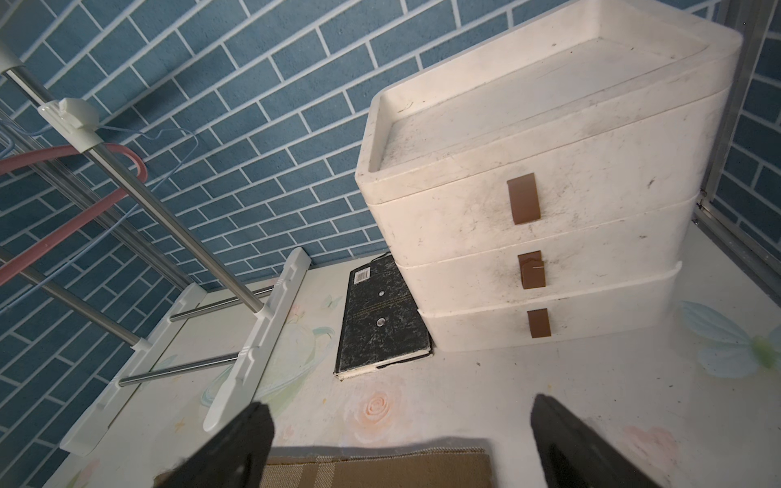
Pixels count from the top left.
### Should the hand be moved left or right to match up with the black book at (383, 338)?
left

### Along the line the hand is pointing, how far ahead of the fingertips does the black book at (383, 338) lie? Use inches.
10.1 inches

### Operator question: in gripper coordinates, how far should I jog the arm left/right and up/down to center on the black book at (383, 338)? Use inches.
left by 0.7 inches and down by 8.2 inches

